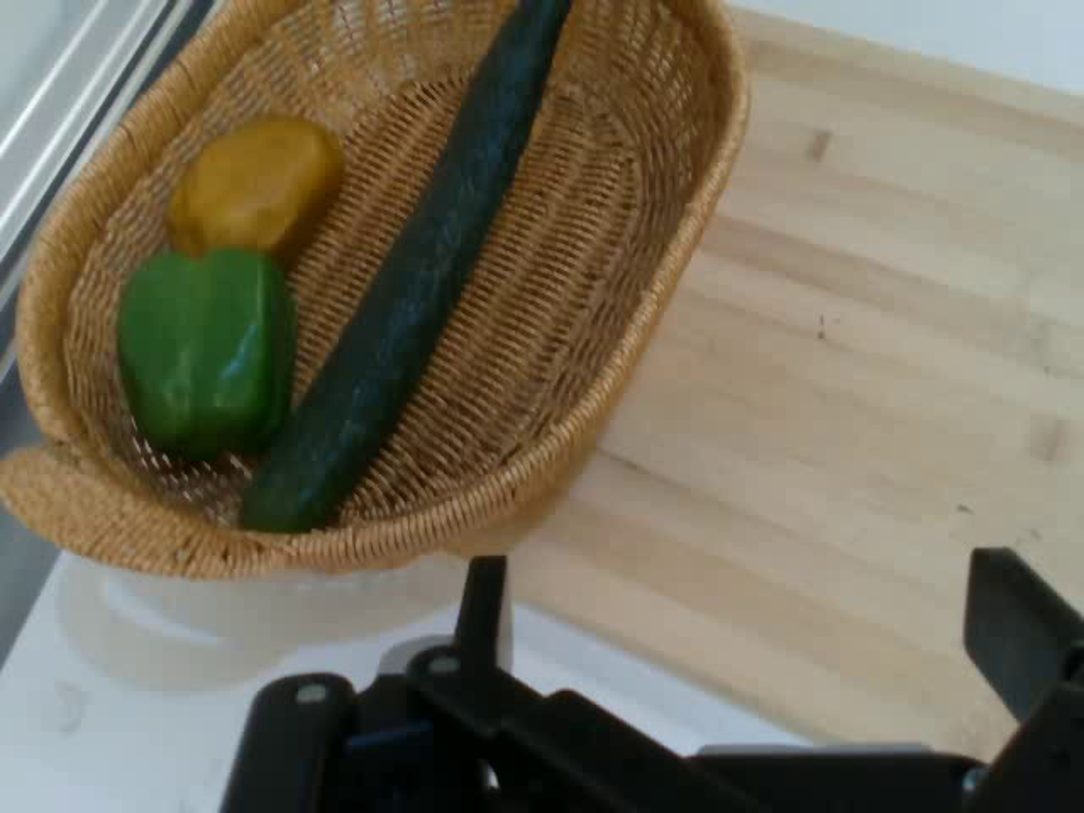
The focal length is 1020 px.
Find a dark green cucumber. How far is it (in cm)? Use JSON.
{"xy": [348, 414], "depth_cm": 42.1}
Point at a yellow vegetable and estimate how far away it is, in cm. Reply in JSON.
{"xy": [258, 190], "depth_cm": 46.8}
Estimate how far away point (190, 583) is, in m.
0.453
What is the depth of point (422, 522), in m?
0.368
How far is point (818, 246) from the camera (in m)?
0.501
